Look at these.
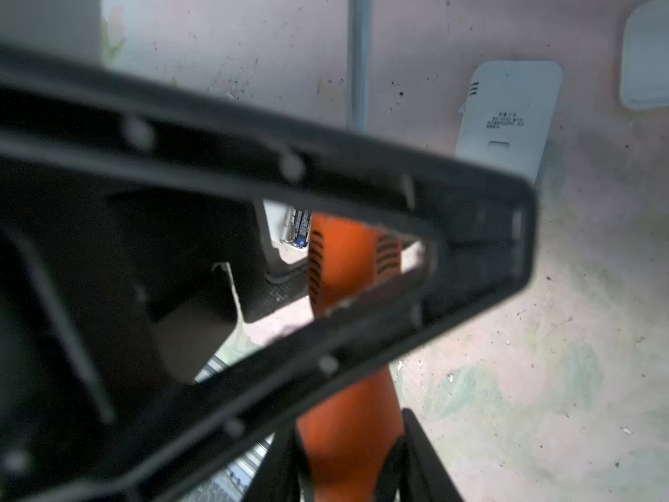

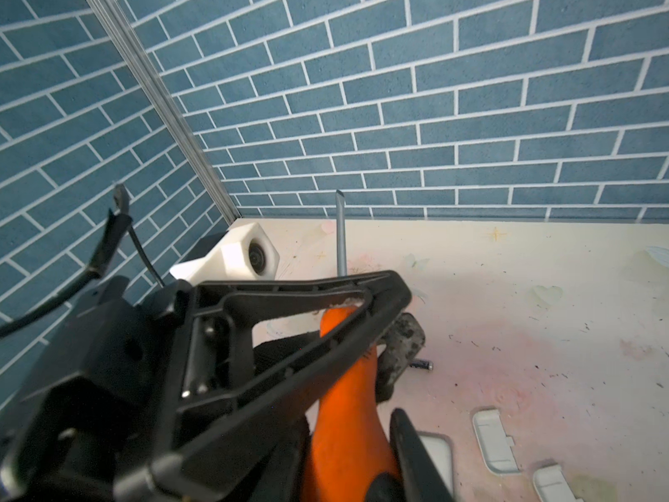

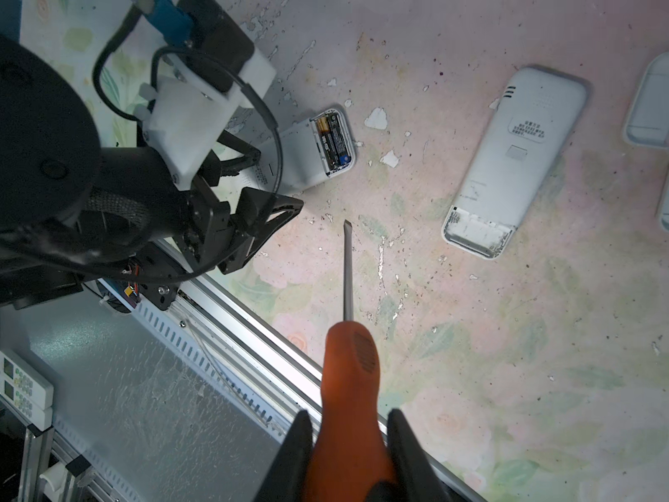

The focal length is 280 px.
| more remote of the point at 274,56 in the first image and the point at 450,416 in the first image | The point at 274,56 in the first image |
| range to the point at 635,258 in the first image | 0.172 meters |
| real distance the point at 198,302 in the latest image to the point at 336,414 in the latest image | 0.361 meters |
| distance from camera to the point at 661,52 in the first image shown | 0.166 meters |
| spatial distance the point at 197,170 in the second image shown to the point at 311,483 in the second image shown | 0.828 meters |
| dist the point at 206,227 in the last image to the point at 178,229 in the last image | 0.020 meters |
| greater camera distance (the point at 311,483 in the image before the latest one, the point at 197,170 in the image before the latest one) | The point at 197,170 in the image before the latest one |
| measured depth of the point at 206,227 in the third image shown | 0.194 meters |
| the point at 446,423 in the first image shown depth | 0.224 meters |
